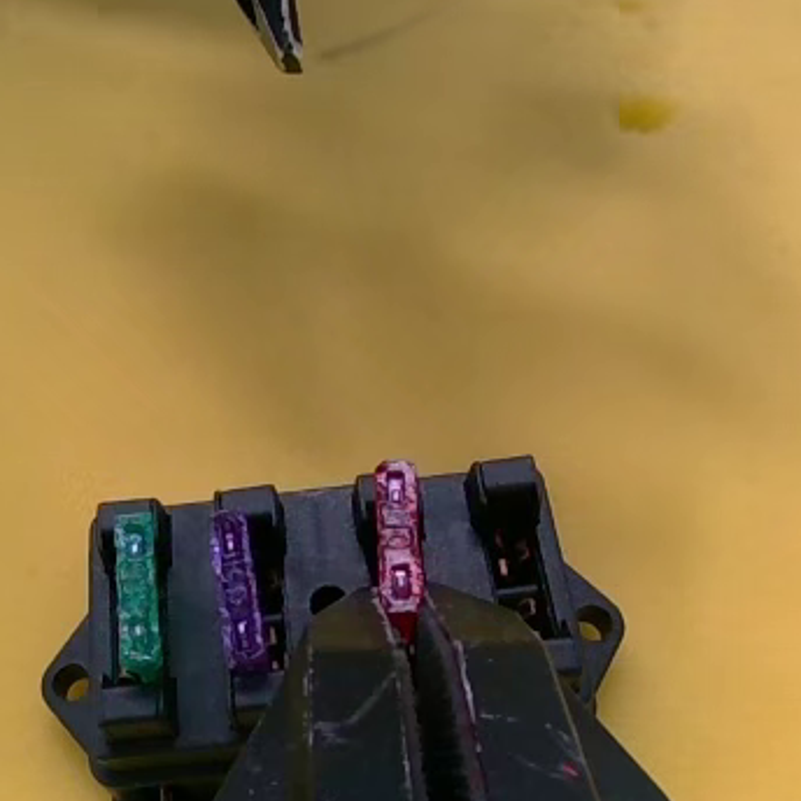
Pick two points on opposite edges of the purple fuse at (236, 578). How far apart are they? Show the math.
Actual span ≈ 2.3 cm
Edge pixels: (226, 510), (250, 673)
Span in pixels = √((250 - 226)² + (673 - 510)²) = 165 px
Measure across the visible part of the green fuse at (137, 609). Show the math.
Actual span ≈ 2.4 cm
Edge pixels: (134, 513), (140, 683)
Span in pixels = √((140 - 134)² + (683 - 513)²) = 170 px
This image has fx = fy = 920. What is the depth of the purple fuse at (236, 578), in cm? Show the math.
Depth = focal length · actual span / span in pixels = 920 · 2.3 / 165 = 12.8 cm
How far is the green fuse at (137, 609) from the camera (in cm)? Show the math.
Depth = focal length · actual span / span in pixels = 920 · 2.4 / 170 = 13.0 cm
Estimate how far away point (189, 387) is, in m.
0.165
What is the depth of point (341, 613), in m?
0.089
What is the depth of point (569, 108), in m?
0.195
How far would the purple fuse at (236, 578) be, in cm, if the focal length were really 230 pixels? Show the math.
Depth = focal length · actual span / span in pixels = 230 · 2.3 / 165 = 3.2 cm
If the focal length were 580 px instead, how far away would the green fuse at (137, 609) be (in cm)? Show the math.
Depth = focal length · actual span / span in pixels = 580 · 2.4 / 170 = 8.2 cm
